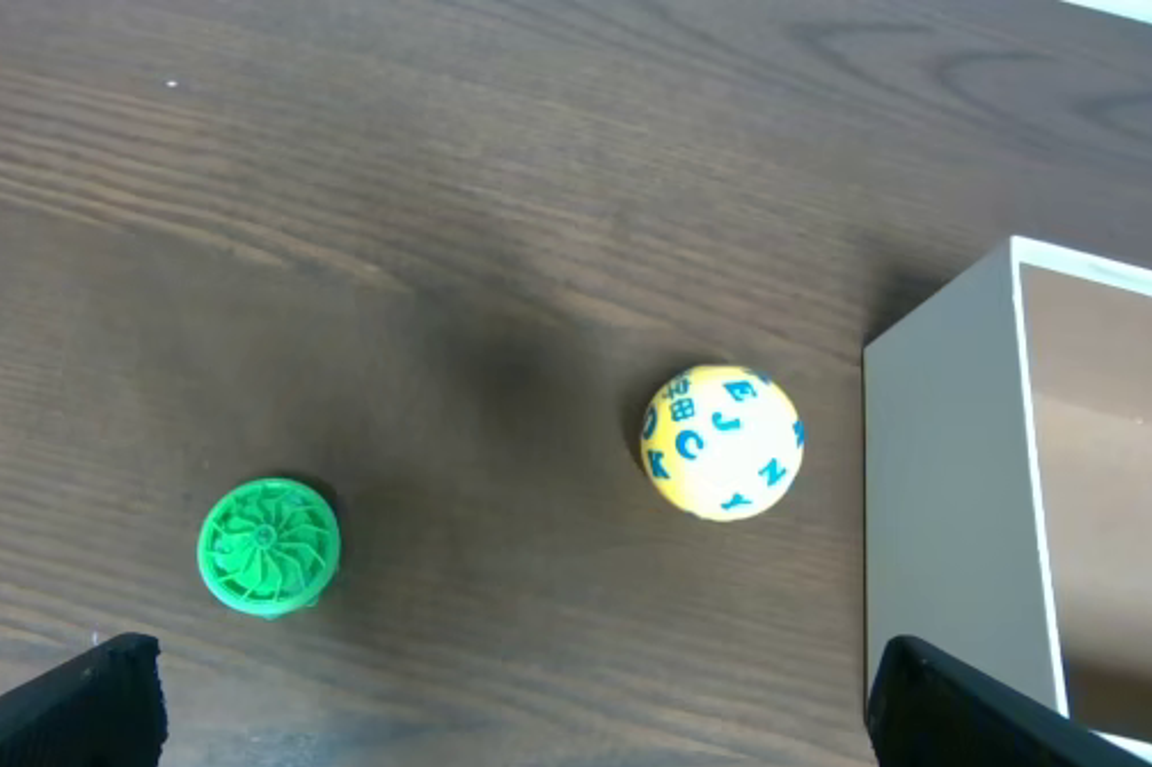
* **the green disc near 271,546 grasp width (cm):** 5.2
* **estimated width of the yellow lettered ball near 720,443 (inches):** 2.5
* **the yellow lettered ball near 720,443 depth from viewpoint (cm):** 28.4
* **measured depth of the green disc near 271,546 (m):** 0.278
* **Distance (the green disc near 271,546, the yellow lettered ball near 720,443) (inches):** 6.9
